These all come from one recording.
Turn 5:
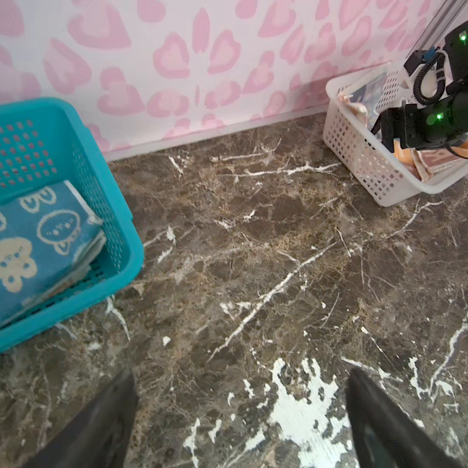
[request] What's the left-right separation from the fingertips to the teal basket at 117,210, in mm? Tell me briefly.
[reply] Roughly 126 mm to the left.
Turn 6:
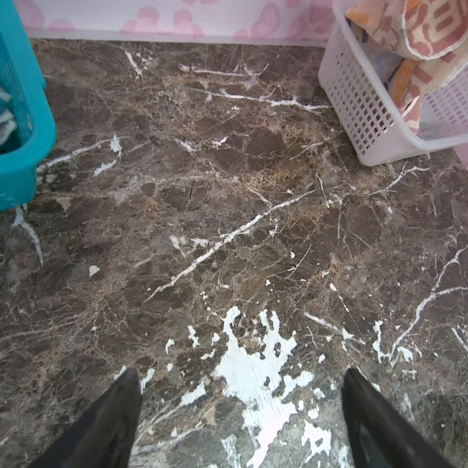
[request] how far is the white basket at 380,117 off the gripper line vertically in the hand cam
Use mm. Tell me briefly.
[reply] Looks like 58 mm up.
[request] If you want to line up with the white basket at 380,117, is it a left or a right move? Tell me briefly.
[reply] Right, that's it.
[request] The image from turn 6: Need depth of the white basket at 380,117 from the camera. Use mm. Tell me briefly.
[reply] Maybe 381 mm.
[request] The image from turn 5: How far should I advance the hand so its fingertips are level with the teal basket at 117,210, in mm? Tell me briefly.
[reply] 203 mm.
